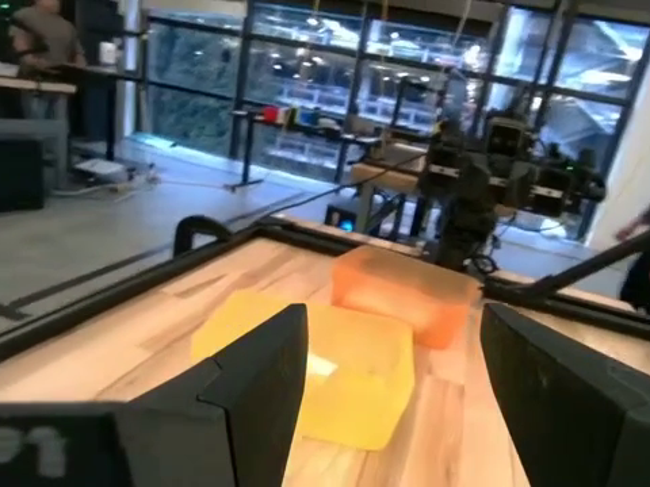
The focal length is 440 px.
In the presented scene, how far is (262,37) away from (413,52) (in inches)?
66.38

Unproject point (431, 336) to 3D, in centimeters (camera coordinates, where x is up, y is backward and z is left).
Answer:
(-11.3, -52.6, -13.0)

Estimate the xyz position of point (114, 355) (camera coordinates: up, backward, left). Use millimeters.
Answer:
(-109, -440, 204)

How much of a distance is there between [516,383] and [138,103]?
612.3 centimetres

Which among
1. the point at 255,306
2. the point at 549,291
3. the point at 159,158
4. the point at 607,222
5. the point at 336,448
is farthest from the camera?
the point at 159,158

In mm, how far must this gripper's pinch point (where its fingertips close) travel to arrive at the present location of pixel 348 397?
268

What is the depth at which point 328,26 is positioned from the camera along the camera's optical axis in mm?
4642

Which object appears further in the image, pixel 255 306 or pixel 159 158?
pixel 159 158

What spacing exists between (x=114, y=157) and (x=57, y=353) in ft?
16.16

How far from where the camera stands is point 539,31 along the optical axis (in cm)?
405.1

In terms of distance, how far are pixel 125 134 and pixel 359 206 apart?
420.5cm

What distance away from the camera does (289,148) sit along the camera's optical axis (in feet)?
16.95

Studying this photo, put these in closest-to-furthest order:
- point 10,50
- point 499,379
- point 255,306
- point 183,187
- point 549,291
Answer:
point 499,379
point 255,306
point 549,291
point 10,50
point 183,187

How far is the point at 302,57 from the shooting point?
4809 mm

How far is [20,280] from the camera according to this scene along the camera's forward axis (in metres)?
2.33

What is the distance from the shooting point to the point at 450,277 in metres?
0.61

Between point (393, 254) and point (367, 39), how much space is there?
175.59 inches

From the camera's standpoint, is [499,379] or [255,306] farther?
[255,306]

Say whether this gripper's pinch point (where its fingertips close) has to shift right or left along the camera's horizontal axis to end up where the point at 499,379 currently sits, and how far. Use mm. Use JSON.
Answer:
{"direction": "right", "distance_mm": 20}

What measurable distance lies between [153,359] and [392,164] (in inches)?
78.72

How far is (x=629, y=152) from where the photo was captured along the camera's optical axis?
3.84 metres

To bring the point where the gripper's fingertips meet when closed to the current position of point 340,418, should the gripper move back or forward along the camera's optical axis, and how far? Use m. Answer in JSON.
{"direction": "forward", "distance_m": 0.255}

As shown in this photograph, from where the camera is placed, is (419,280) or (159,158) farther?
(159,158)

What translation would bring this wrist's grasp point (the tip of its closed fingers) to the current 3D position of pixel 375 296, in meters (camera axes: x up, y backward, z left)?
(-0.049, -0.456, -0.048)

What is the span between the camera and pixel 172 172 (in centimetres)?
510.5

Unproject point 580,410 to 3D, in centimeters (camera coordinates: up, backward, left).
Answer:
(-2.6, -6.4, -4.0)

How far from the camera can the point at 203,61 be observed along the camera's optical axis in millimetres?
5164
